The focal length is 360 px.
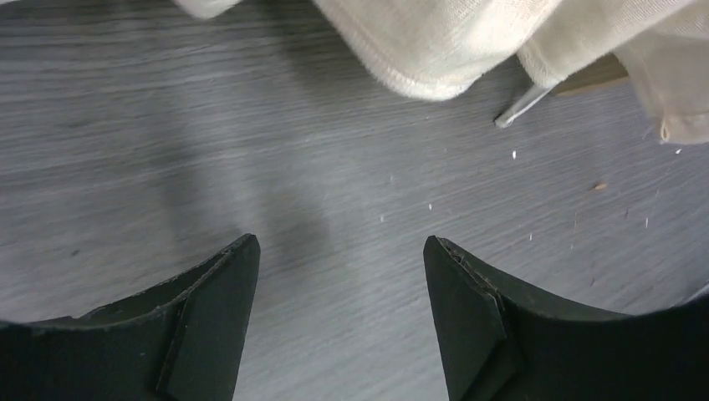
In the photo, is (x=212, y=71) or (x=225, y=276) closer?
(x=225, y=276)

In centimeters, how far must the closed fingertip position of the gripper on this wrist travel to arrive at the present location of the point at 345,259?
5.2

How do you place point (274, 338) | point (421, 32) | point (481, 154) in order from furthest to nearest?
point (481, 154) → point (274, 338) → point (421, 32)

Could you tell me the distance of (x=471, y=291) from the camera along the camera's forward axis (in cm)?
10.3

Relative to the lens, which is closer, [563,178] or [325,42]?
[325,42]

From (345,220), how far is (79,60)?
13.7cm

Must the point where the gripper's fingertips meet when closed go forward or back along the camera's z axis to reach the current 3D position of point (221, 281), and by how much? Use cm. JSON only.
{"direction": "back", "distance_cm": 4.0}

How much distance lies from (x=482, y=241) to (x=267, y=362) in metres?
0.155

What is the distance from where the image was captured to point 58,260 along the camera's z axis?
14.3 cm

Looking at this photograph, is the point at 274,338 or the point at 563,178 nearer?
the point at 274,338

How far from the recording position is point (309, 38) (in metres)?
0.188

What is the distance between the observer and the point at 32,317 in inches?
5.51

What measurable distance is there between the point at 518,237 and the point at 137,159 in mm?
241

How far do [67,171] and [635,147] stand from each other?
1.366 feet

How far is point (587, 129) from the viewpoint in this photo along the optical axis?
11.56 inches

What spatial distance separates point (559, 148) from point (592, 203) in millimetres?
61

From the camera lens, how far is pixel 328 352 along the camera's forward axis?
196 mm

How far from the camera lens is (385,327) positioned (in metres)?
0.212

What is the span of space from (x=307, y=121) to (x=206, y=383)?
0.130 m

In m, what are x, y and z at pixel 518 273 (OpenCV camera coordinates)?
(0.119, 0.053, 0.261)

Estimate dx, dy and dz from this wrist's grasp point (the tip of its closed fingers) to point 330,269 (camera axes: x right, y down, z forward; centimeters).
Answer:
(-1.0, 1.9, 4.6)

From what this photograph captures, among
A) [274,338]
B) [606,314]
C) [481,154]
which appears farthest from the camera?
[481,154]

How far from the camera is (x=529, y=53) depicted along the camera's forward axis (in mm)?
170

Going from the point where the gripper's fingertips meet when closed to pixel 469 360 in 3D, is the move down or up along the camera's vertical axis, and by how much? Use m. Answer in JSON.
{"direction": "down", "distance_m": 0.029}

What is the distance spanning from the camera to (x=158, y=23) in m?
0.157

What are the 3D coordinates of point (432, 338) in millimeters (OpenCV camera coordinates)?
(49, 87, 227)

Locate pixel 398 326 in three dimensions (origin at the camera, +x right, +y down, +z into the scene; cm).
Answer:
(2.6, 7.5, 21.6)
